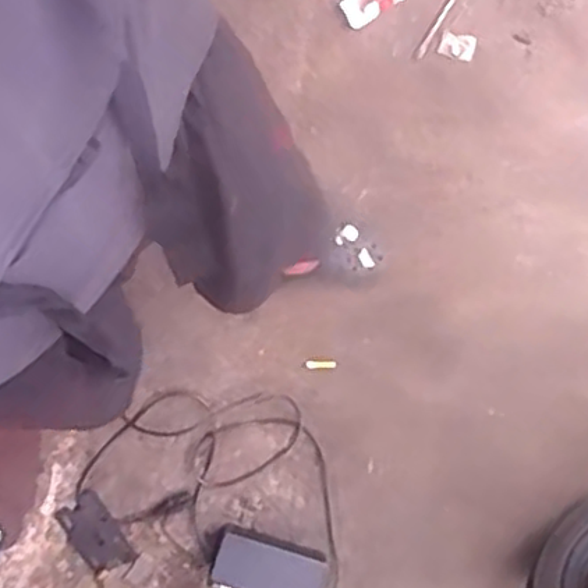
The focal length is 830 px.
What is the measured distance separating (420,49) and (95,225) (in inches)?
41.04

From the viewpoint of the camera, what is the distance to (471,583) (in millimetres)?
1333

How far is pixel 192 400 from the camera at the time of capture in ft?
4.339

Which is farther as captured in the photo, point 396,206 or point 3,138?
point 396,206

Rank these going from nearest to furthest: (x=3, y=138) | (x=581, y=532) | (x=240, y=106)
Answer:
(x=3, y=138) < (x=240, y=106) < (x=581, y=532)

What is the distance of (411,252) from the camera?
134.8 cm

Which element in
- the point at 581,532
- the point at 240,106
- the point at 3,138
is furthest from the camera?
the point at 581,532

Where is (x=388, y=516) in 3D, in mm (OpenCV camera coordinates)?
(152, 354, 1344)

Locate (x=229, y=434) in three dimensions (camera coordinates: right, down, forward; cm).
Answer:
(-10.0, 21.9, 133.7)

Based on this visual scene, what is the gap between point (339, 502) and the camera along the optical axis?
1.335 metres

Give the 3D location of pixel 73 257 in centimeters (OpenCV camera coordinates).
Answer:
(-11.8, -2.0, 46.1)

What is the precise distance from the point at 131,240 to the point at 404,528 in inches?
38.11

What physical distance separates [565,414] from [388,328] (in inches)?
12.63

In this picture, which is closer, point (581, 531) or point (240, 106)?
point (240, 106)

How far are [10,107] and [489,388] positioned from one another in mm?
1113

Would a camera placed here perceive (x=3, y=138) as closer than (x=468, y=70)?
Yes

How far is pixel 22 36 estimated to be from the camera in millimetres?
324

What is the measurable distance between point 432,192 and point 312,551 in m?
0.596

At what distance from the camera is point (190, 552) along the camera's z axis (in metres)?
1.335

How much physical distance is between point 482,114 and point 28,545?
968 mm

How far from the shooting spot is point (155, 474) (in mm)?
1305

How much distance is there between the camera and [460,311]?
4.399 feet

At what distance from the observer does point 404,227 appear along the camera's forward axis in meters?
1.352
